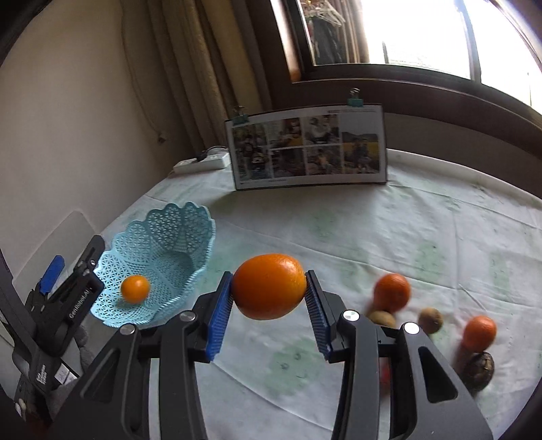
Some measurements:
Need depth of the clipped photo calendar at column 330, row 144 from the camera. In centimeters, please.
33.2cm
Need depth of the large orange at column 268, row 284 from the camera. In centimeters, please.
9.9cm
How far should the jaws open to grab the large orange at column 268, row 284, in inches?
1.5in
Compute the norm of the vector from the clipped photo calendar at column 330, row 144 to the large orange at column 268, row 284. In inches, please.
12.0in
